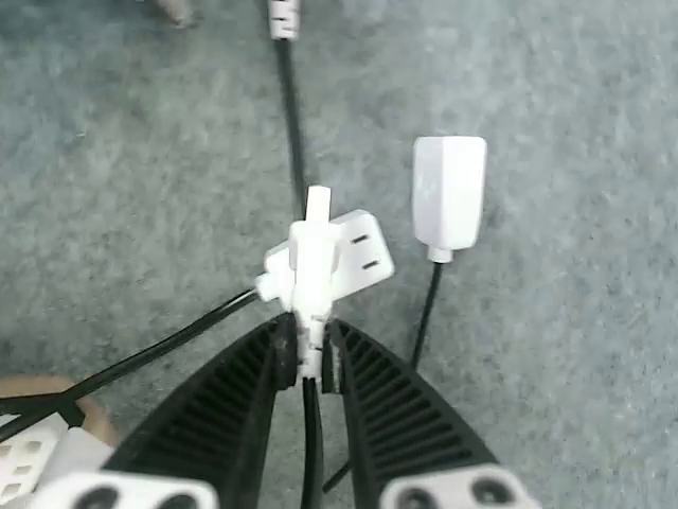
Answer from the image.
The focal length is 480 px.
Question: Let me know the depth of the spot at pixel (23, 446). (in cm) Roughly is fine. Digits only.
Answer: 17

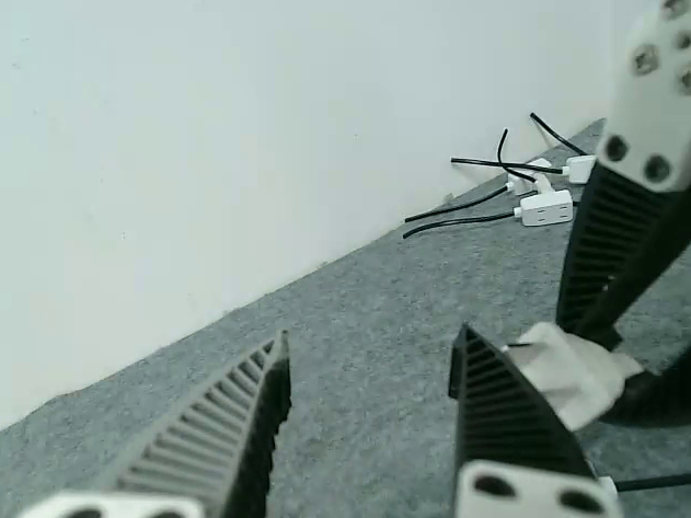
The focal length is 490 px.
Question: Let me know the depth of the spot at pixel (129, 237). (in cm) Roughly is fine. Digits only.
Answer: 46

